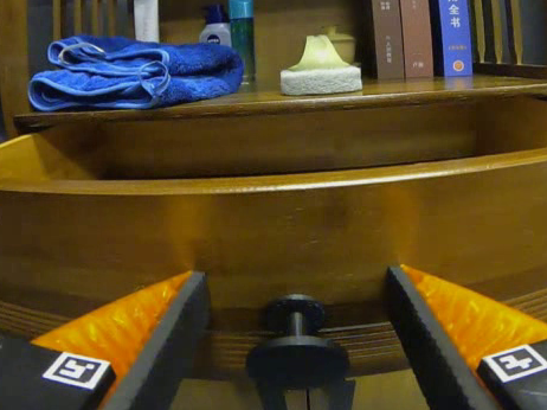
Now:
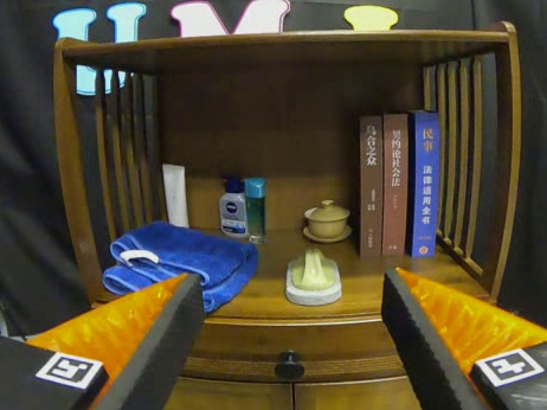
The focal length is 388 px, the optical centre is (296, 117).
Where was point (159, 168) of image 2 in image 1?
[129, 3]
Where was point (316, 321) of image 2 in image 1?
[329, 98]
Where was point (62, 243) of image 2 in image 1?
hidden
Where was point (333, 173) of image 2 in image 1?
[335, 4]
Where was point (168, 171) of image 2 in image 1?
[139, 3]
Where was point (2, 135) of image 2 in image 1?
out of view
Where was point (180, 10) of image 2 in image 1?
out of view
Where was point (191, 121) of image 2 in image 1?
out of view
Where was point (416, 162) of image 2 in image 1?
out of view
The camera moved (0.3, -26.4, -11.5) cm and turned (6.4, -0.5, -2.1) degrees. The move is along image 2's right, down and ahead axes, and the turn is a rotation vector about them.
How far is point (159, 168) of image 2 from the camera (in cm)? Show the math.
Match in image 1: (129, 3)
Lens distortion: too large to triangulate
Depth ≈ 70.9 cm
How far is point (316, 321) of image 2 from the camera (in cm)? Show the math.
Match in image 1: (329, 98)
Lens distortion: too large to triangulate
Depth ≈ 41.1 cm
